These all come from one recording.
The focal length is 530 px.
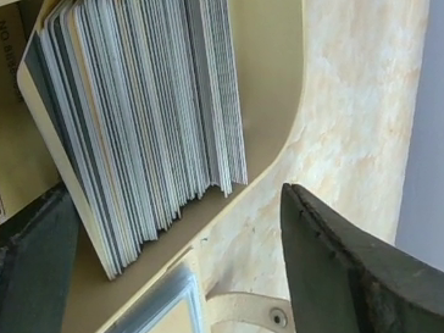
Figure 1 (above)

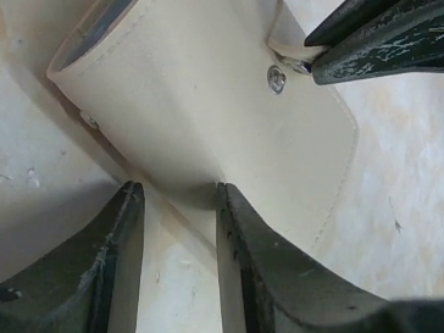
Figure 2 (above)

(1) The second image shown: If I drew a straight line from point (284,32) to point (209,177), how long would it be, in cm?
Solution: Straight line: 5.4 cm.
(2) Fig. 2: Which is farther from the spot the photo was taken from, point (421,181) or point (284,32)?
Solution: It would be point (421,181).
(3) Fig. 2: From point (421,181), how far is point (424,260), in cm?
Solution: Estimated: 4.6 cm.
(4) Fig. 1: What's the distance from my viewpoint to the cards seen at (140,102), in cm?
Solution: 16.5 cm.
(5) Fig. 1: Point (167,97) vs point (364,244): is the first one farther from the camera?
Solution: yes
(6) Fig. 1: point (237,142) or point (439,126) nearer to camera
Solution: Point (237,142) is closer.
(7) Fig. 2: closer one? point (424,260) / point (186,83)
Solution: That would be point (186,83).
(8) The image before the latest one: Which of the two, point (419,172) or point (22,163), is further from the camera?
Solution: It would be point (419,172).
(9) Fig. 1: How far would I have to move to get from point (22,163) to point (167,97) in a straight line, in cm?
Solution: Just about 5.0 cm.
